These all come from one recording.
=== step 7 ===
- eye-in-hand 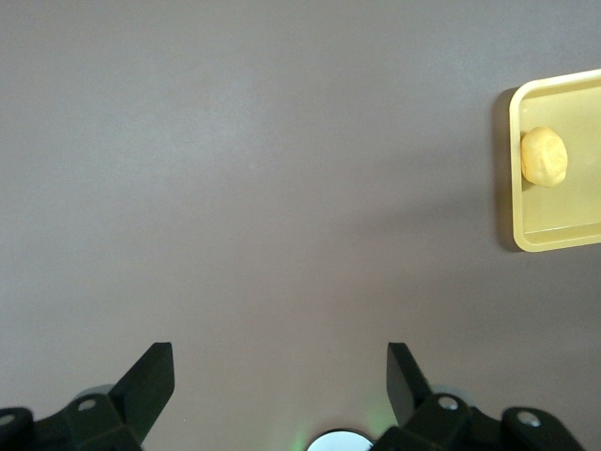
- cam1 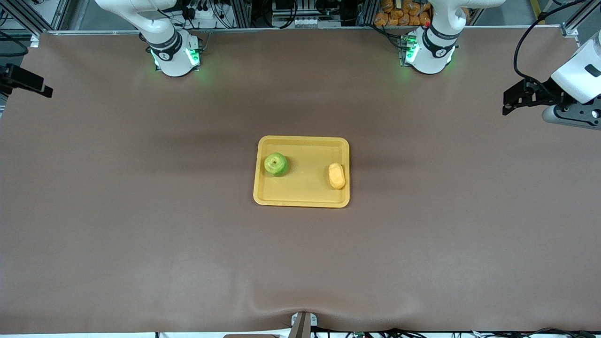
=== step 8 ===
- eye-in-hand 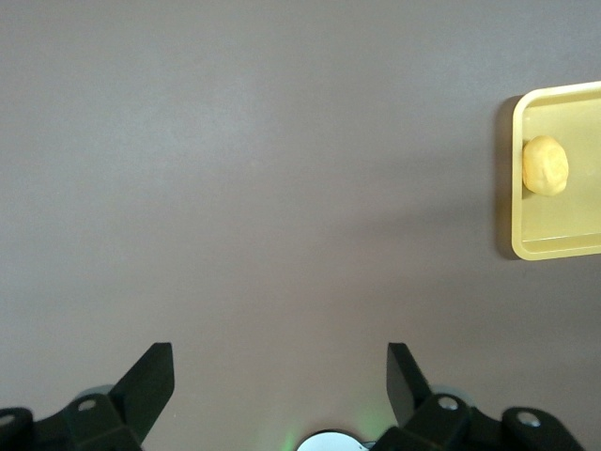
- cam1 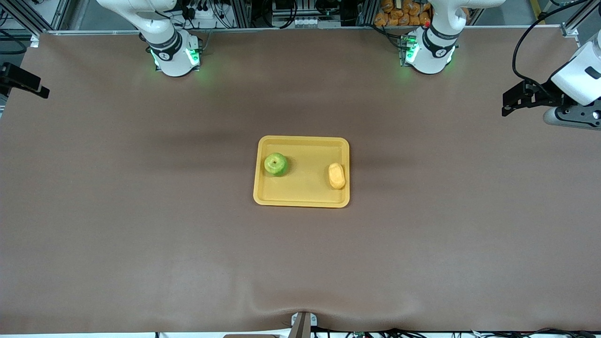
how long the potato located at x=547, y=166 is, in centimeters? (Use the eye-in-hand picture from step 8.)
8.9
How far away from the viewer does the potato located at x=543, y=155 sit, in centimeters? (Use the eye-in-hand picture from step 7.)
52.9
